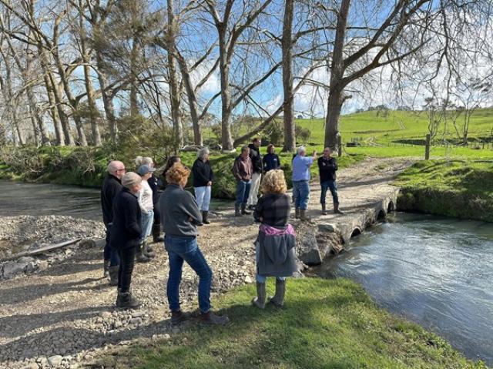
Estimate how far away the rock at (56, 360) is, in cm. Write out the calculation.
Edges: (47, 359), (62, 359)
True size ≈ 17.2 cm
Apparent size = 62 - 47 = 15 px
Focal length ≈ 350 px
Distance = focal length × true size / apparent size = 350 × 17.2 / 15 = 401.3 cm
